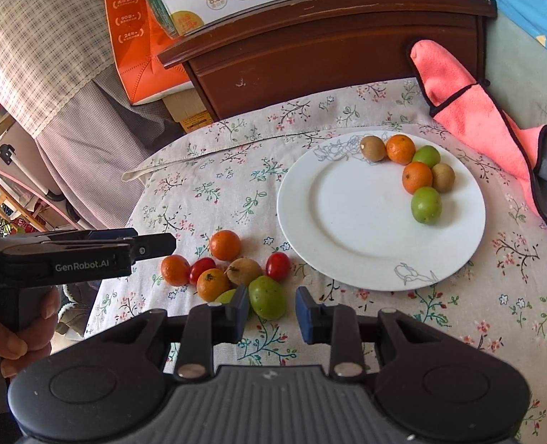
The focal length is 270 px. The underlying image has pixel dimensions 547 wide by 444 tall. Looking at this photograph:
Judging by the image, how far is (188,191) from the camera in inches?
13.90

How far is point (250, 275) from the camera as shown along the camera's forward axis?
21.7 cm

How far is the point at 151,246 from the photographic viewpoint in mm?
197

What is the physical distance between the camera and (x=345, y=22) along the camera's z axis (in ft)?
0.86

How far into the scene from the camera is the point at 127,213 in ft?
2.02

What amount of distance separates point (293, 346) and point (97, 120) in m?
0.57

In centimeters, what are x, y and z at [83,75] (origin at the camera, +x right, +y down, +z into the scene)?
(-39.2, -30.9, 38.5)

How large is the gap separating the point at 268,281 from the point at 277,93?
287mm

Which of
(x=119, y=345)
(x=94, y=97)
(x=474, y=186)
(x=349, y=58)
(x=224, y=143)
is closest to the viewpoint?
(x=119, y=345)

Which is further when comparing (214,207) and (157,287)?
(214,207)

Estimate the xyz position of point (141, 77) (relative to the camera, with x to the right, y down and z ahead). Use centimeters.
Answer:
(-25.9, -28.9, 42.6)

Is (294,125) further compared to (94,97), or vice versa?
(94,97)

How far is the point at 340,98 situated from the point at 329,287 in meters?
0.26

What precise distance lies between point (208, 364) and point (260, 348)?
0.15 m

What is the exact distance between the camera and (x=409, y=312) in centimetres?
17.4

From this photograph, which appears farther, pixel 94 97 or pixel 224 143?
pixel 94 97

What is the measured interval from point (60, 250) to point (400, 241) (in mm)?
247

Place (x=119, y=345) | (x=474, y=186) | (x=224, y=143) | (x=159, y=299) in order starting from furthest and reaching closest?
(x=224, y=143) → (x=159, y=299) → (x=474, y=186) → (x=119, y=345)

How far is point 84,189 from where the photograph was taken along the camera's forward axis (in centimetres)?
53.5

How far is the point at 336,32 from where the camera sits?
277 millimetres

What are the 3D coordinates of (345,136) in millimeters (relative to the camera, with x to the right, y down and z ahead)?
(86, -103, 303)

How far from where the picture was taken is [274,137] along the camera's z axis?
1.224ft

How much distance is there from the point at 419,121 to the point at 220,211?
29.1 centimetres
